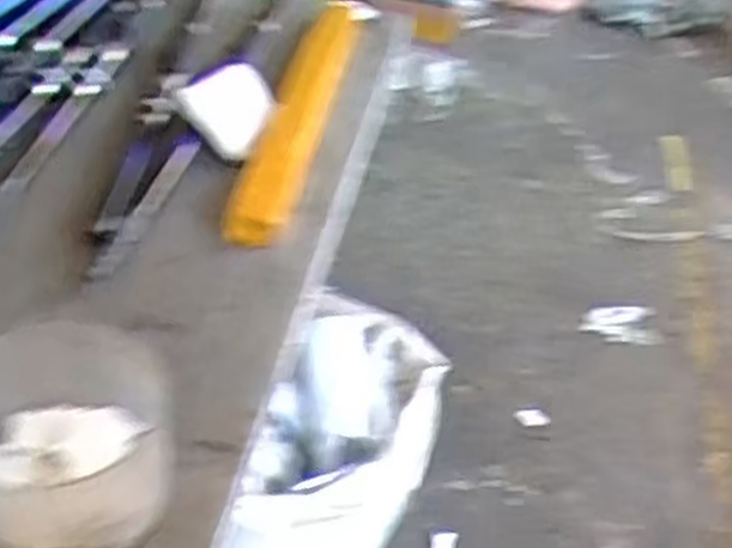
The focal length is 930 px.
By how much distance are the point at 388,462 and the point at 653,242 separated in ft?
4.411

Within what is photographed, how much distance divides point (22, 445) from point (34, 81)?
414 millimetres

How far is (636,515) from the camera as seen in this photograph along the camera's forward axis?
152.6 centimetres

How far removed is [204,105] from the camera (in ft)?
2.489

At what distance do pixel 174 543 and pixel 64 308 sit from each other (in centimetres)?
19.9

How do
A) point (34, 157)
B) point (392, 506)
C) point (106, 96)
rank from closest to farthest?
point (34, 157) < point (106, 96) < point (392, 506)

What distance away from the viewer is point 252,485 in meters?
1.025

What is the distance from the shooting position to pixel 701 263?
2.169 metres

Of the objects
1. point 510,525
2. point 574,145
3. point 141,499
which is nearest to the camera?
point 141,499

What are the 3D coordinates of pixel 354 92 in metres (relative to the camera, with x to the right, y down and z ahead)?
(-0.012, -0.173, 0.885)

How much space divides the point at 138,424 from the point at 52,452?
54 millimetres

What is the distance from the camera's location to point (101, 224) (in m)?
0.671

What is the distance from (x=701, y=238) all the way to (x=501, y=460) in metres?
0.973

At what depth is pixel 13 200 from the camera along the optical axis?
683 mm

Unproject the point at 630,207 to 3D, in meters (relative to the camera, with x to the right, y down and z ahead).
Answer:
(0.647, -0.163, 2.321)

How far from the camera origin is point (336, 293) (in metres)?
1.196

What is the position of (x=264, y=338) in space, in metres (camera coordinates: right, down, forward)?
(-0.070, 0.044, 0.629)

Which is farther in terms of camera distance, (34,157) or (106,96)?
(106,96)

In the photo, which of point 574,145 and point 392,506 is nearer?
point 392,506

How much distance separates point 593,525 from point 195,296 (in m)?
1.058

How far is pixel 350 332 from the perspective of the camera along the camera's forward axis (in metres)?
1.170

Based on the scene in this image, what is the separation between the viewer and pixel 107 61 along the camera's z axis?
0.834 metres
